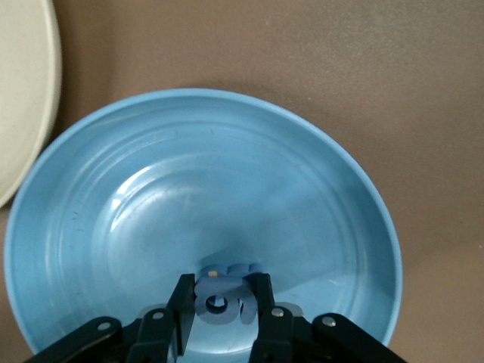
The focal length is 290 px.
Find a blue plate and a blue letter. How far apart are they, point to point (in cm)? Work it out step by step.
Blue plate: at (150, 197), depth ≈ 16.1 cm
Blue letter: at (221, 296), depth ≈ 14.3 cm
Difference across the image ≈ 6.2 cm
Depth difference = 16.1 − 14.3 = 1.8 cm
Distance = √(difference across the image² + depth difference²) = √(6.2² + 1.8²) = 6.5 cm
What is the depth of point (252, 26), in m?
0.142
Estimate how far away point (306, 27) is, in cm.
14.1
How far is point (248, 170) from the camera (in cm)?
15.4
